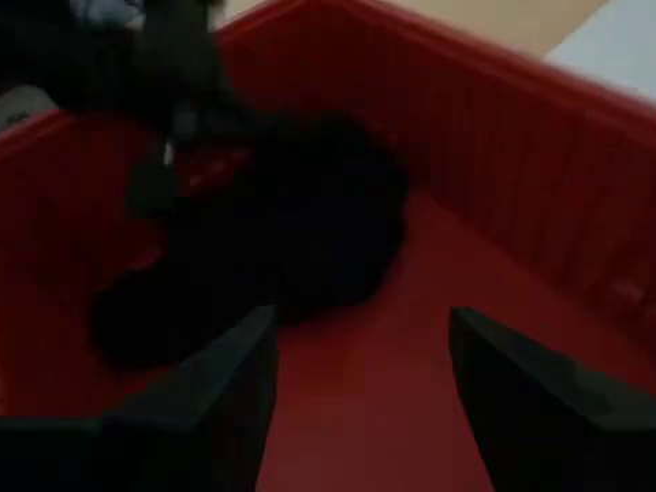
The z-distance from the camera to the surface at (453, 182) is 45.6 centimetres.
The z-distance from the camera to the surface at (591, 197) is 32.6 centimetres.
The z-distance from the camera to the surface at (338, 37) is 48.5 centimetres.
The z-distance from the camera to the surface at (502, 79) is 33.9 centimetres.
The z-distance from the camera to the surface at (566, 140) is 31.9 centimetres.
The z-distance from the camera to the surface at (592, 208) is 33.0 centimetres.
